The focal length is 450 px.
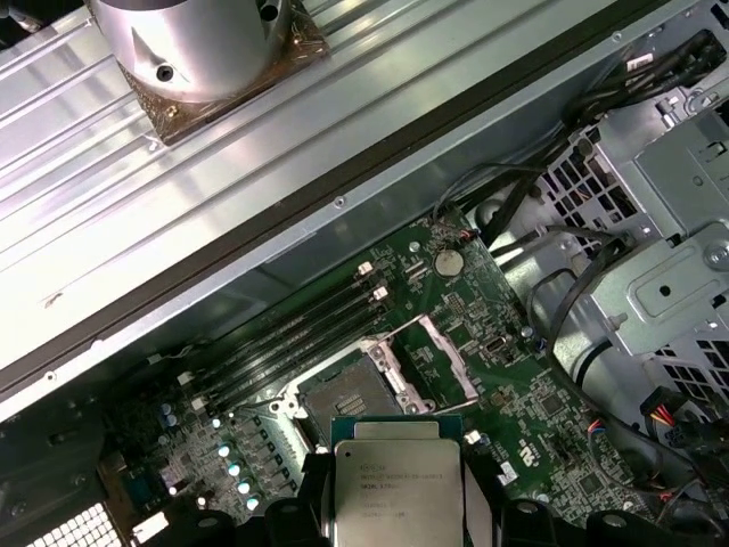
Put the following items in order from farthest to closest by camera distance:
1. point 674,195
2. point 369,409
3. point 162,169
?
1. point 162,169
2. point 369,409
3. point 674,195

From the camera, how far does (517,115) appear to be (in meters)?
0.198

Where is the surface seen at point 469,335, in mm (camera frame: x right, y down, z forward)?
(76, 40, 324)

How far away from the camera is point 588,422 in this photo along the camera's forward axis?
31.3cm

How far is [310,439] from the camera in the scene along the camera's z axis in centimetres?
31.7

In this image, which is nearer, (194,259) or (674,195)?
(194,259)

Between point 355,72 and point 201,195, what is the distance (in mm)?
165

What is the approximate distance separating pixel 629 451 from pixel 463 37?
0.349 metres

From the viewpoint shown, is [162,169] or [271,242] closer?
[271,242]

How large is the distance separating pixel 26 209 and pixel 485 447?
0.410m

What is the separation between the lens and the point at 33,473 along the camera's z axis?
22.3 centimetres

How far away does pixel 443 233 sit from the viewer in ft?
1.094

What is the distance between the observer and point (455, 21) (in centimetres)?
37.7

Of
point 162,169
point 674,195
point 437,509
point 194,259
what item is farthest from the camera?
point 162,169

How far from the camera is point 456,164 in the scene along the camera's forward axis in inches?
9.74

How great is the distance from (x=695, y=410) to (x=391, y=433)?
0.277 meters

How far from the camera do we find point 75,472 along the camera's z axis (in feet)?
0.842

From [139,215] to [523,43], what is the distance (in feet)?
1.142

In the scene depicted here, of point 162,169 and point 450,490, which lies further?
point 162,169

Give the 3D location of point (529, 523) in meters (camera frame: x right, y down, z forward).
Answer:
(0.037, 0.054, 0.100)

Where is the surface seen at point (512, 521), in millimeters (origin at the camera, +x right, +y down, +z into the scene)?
(33, 54, 100)

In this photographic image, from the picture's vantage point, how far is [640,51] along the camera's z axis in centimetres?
24.6

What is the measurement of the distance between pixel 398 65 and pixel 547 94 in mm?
213
